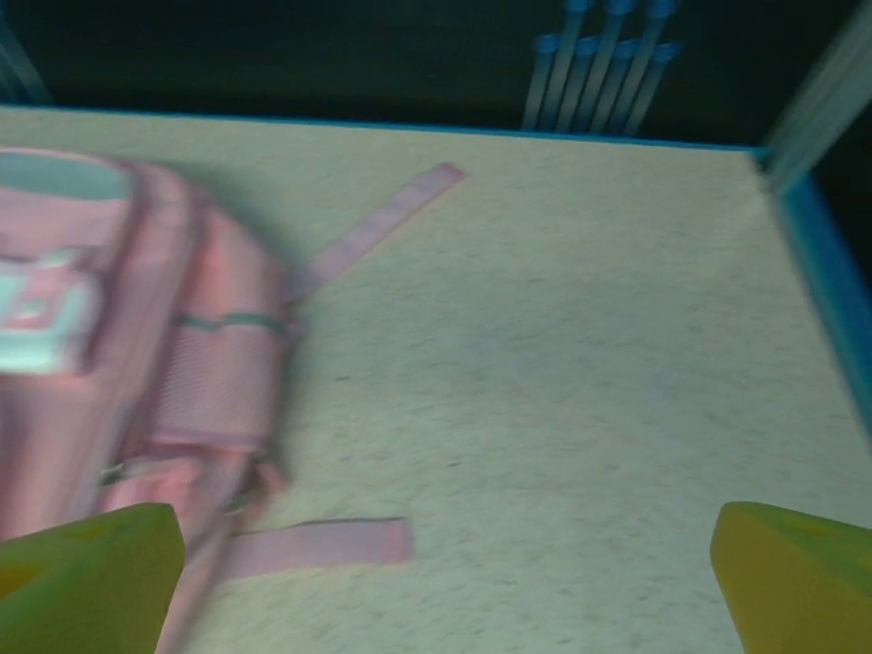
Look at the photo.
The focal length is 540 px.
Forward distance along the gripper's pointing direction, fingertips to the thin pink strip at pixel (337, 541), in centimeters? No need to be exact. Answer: 18 centimeters.
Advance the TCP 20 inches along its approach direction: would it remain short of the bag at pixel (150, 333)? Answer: No.
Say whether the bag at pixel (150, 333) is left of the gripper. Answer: Yes.
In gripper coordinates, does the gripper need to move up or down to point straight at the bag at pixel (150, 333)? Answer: Down.
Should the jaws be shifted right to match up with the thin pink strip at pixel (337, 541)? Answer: No.
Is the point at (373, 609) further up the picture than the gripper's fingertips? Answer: No.
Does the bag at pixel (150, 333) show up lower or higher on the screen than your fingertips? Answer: Higher.
